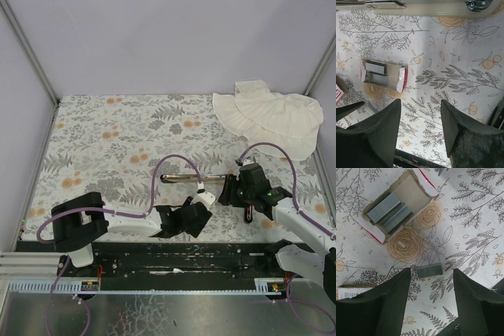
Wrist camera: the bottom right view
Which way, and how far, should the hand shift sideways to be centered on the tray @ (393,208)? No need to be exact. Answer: Left: 4 cm
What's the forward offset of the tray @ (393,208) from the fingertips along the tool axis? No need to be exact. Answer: ~4 cm
